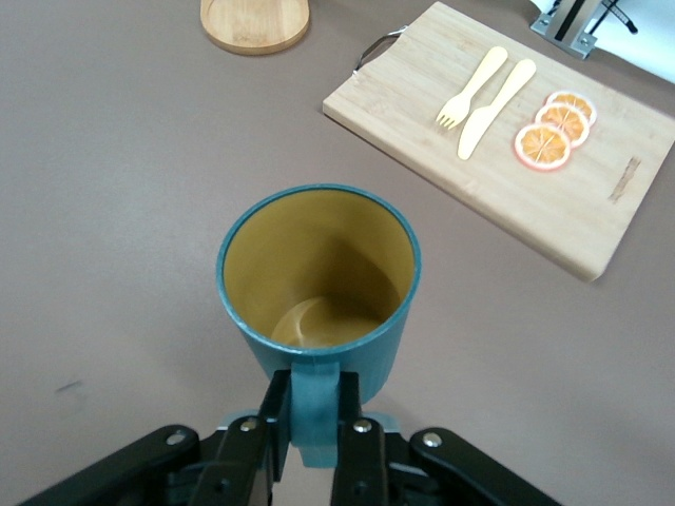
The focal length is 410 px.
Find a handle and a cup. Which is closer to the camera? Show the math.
Handle: at (493, 60), depth ~ 47.6 cm
Cup: at (317, 269), depth ~ 22.7 cm
Compare the depths: 22.7 < 47.6
Closer: cup
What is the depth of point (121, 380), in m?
0.332
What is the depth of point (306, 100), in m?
0.470
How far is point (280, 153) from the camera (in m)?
0.436
